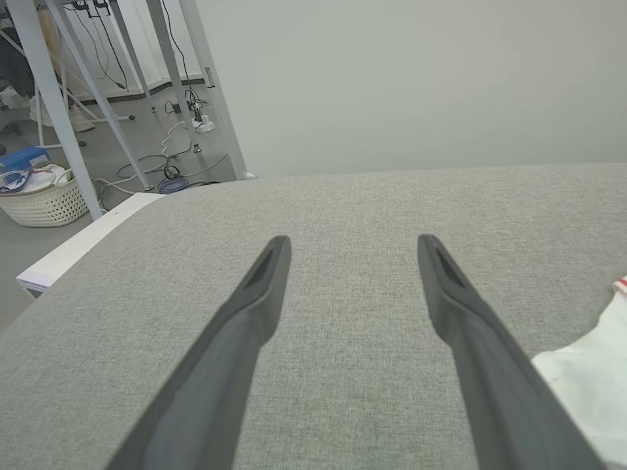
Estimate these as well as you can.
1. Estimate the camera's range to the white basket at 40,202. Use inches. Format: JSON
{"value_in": 43.6}
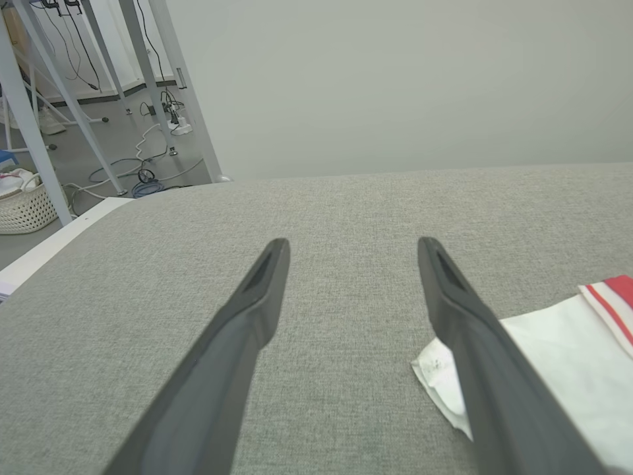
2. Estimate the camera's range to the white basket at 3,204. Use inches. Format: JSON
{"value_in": 41.2}
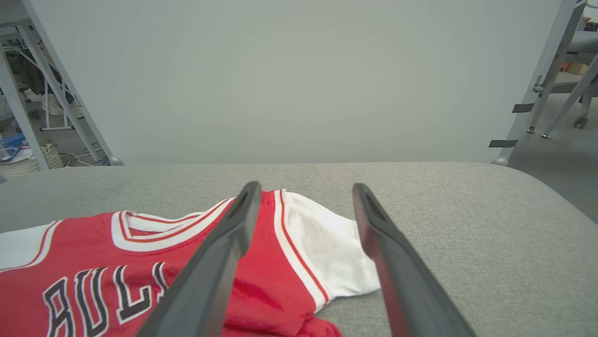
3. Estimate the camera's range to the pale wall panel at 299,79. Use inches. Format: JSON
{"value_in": 21.3}
